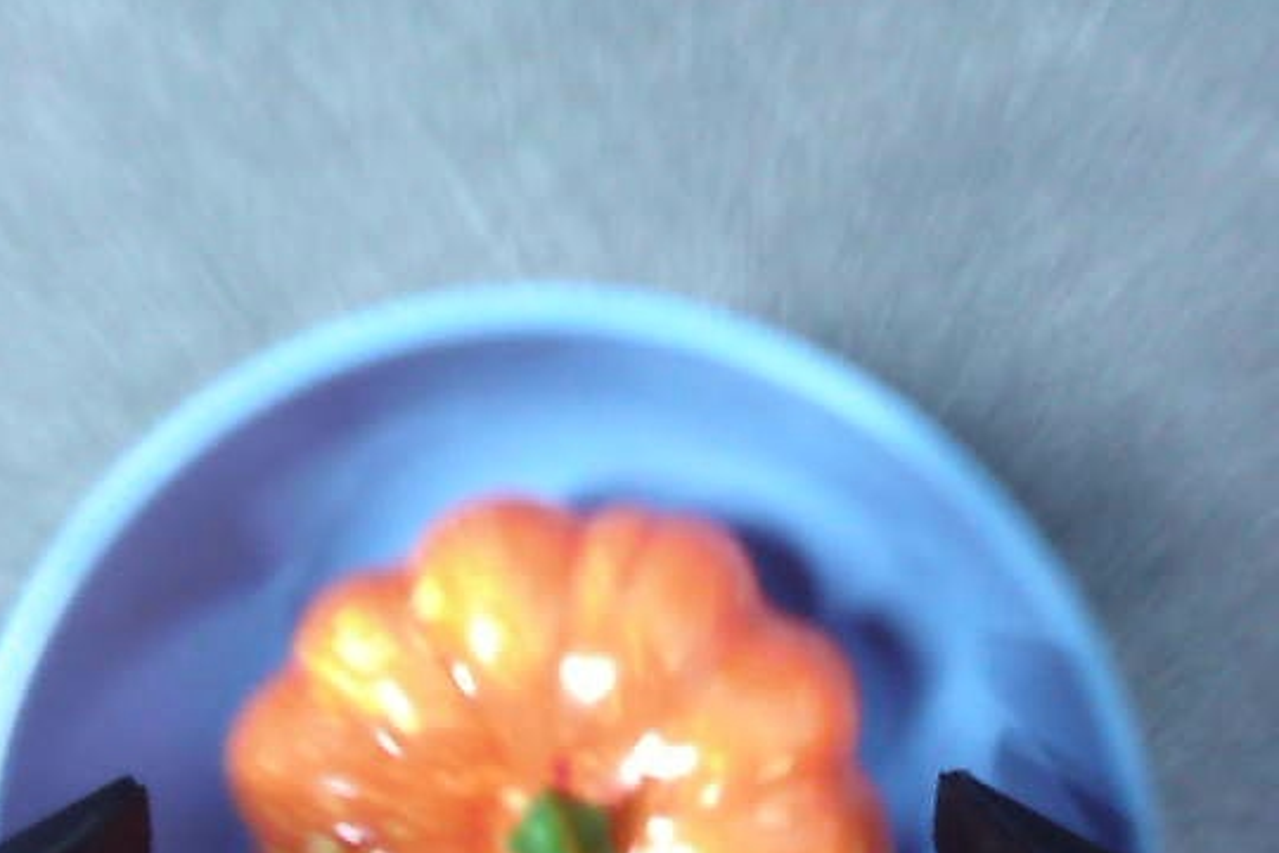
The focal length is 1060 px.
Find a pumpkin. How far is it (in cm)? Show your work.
Location: (567, 806)
Edges: (242, 812), (882, 812)
Span in pixels = 882 - 242 = 640 px
True span ~ 7.4 cm
Depth = focal length * true span / span in pixels = 1060 * 7.4 / 640 = 12.3 cm
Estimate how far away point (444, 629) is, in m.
0.12
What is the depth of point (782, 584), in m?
0.16
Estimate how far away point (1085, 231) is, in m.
0.17
